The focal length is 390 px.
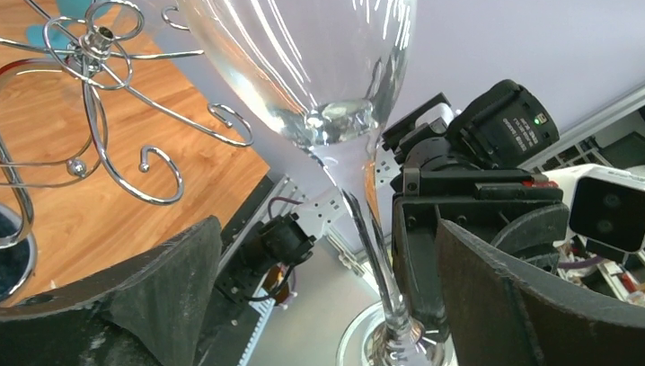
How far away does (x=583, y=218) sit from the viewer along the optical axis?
24.6 centimetres

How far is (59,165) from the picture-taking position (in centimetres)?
55.1

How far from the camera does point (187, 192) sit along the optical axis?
707mm

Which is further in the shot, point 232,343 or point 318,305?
point 318,305

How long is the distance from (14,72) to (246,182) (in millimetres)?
588

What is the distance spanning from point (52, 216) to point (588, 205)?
1.915 ft

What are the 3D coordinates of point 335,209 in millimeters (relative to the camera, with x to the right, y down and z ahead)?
(22, 43, 645)

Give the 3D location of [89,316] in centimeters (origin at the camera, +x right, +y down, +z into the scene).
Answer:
(-3.9, 2.2, 6.5)

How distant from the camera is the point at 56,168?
0.55 m

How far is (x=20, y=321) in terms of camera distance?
0.05 meters

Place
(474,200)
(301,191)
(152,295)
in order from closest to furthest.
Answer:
(152,295) → (474,200) → (301,191)

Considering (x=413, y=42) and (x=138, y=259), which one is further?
(x=413, y=42)

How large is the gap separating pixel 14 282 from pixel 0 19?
441 millimetres

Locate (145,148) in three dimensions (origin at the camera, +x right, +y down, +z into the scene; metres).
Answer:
(-0.304, -0.059, 0.672)

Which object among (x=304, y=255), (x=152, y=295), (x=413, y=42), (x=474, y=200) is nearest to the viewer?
(x=152, y=295)

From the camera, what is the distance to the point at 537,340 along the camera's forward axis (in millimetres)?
73

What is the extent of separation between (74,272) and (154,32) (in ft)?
2.02

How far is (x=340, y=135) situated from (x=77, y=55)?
0.23m

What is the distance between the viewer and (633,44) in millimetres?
692

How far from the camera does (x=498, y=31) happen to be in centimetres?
73.4

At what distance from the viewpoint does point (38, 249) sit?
0.47m

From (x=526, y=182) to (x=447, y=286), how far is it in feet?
0.48

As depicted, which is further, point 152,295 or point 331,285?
point 331,285
